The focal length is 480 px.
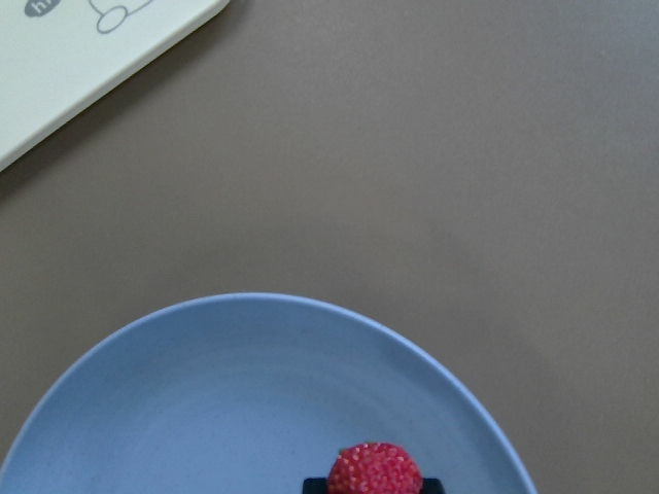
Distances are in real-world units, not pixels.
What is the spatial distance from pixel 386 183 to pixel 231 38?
114 mm

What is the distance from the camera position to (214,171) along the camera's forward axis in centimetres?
23.7

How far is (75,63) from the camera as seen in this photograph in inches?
10.07

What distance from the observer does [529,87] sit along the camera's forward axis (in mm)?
223

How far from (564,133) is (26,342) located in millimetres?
277

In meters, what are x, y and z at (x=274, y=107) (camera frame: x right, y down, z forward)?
(-0.028, -0.069, 0.239)

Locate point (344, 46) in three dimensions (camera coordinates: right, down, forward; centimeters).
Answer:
(0.7, -10.0, 23.9)

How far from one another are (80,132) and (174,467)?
17.6 cm

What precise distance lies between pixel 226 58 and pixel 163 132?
0.050 metres

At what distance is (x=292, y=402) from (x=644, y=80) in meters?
0.215

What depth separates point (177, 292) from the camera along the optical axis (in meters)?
0.230

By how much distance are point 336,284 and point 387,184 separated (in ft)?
0.173

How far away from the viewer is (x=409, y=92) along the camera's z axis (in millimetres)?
230

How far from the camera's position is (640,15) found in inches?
8.70

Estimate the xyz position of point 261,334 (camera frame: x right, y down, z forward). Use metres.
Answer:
(-0.030, 0.039, 0.205)

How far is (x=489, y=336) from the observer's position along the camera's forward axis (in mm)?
207

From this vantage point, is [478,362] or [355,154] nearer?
[478,362]

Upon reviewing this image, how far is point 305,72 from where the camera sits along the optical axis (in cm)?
23.9

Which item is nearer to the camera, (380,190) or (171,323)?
(171,323)

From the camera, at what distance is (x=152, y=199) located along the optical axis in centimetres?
24.0

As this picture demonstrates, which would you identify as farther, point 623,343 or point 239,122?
point 239,122
